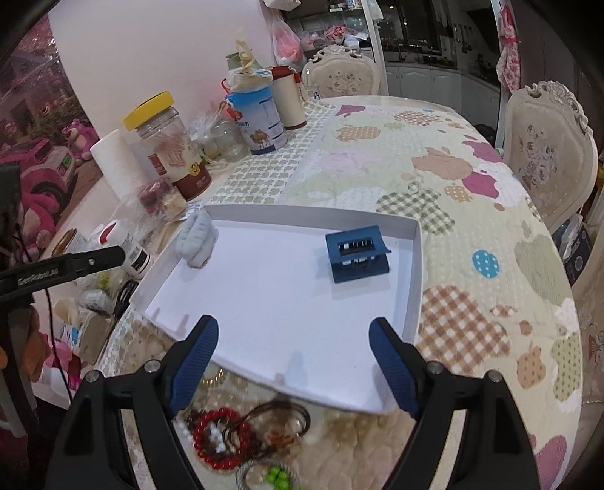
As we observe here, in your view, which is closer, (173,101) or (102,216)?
(173,101)

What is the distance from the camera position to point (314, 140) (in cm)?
50.1

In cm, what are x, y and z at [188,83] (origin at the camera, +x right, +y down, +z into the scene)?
(-32.3, -54.9, 51.9)

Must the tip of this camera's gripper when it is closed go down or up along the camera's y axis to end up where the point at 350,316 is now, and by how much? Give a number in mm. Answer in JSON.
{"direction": "down", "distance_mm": 21}

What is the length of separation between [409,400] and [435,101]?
11.189 ft

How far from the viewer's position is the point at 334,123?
553 millimetres

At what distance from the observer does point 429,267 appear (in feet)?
0.75

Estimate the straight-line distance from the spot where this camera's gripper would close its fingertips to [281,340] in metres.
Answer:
0.10

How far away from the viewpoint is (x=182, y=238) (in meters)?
0.31

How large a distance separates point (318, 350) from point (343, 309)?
0.05 m

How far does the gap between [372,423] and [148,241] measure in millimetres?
463

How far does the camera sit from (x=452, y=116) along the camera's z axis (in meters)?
0.47

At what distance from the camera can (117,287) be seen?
1.122 feet

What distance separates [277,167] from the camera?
0.46m

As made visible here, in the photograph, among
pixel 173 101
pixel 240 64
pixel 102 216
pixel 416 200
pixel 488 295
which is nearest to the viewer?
pixel 488 295

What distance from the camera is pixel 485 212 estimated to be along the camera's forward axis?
247 mm

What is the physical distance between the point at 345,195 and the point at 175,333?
1.030 ft

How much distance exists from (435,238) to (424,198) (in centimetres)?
8.0

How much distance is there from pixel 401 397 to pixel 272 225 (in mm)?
292

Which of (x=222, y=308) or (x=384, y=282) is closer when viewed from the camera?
(x=384, y=282)

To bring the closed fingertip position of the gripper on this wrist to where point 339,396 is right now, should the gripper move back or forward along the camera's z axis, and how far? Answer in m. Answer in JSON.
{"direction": "forward", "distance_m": 0.044}

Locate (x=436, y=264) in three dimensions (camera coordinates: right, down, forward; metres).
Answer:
(0.166, 0.008, 0.226)

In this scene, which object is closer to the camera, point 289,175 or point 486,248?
point 486,248

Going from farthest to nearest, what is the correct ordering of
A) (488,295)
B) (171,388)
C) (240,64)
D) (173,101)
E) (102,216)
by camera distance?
(240,64), (102,216), (173,101), (488,295), (171,388)

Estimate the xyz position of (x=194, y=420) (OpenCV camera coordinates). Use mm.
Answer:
(-97, 163, 175)

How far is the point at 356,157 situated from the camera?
1.338 feet

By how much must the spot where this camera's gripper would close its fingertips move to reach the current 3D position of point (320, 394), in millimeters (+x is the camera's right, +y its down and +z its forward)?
(25, 84, 49)
